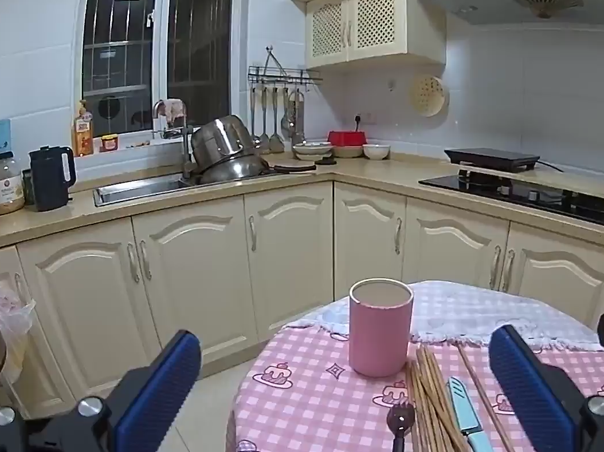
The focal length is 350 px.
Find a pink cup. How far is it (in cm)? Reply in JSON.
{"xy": [370, 351], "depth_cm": 42.3}
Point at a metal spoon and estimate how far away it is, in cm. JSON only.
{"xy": [399, 418], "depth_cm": 35.7}
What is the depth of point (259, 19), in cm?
164.4
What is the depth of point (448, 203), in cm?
111.8
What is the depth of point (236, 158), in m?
1.419
